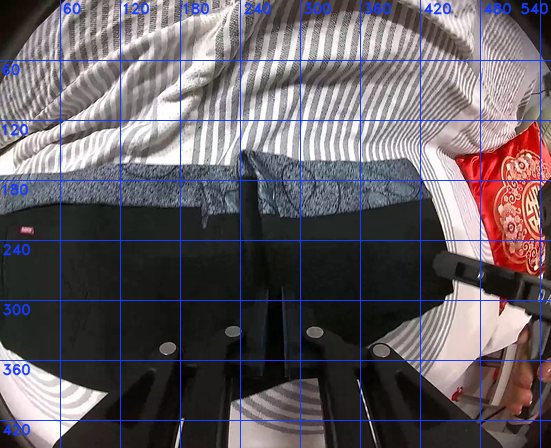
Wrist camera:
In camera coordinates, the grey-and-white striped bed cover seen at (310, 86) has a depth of 18.4 cm.
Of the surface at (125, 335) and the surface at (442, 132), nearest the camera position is the surface at (125, 335).
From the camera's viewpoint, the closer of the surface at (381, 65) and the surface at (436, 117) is the surface at (381, 65).
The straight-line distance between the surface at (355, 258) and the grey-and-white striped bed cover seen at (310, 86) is 17.9 cm.
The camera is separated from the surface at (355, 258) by 16.9 cm.
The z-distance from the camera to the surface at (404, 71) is 16.3 cm.
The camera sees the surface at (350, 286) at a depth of 16.1 cm.
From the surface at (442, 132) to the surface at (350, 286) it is 34.4 cm.
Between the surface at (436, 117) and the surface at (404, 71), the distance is 12.4 cm.
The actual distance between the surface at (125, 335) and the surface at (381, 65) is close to 35.0 cm.
